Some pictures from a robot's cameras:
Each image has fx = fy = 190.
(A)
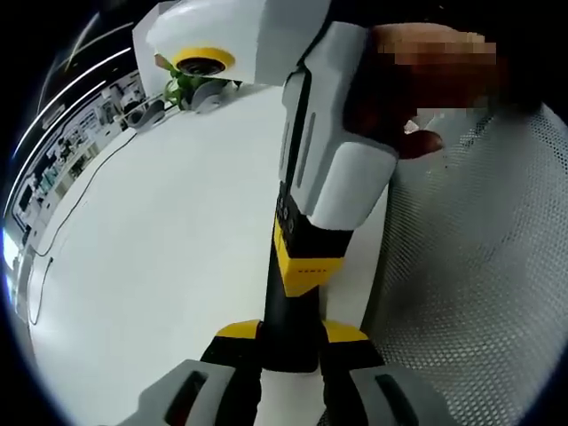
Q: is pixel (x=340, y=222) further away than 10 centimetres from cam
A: no
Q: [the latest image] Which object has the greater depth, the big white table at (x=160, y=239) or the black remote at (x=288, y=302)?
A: the big white table
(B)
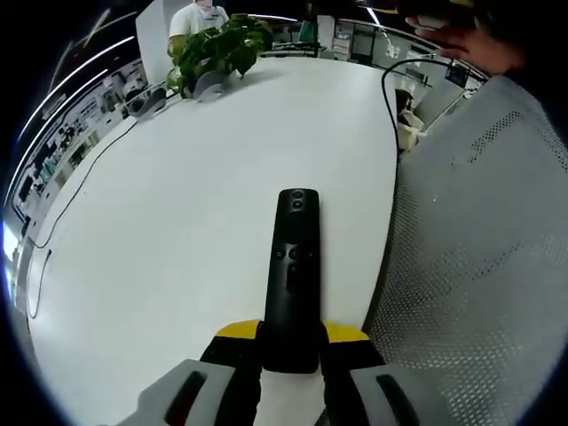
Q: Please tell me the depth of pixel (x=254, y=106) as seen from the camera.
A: 33 centimetres
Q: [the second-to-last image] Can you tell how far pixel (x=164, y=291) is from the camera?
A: 14 centimetres
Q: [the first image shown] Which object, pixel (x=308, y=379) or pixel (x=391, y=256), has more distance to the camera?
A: pixel (x=391, y=256)
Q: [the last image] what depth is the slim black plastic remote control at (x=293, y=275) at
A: 12 centimetres
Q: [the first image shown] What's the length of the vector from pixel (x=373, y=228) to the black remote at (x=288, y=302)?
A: 11 centimetres
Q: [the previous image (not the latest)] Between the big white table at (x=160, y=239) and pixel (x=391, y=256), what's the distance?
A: 24 centimetres
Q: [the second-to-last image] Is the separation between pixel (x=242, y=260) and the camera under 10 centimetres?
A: no
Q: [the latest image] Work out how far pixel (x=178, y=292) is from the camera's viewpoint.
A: 13 centimetres
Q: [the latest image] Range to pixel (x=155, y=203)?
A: 19 centimetres
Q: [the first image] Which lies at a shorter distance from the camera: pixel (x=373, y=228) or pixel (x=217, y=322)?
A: pixel (x=217, y=322)
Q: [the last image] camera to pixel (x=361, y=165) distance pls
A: 21 centimetres
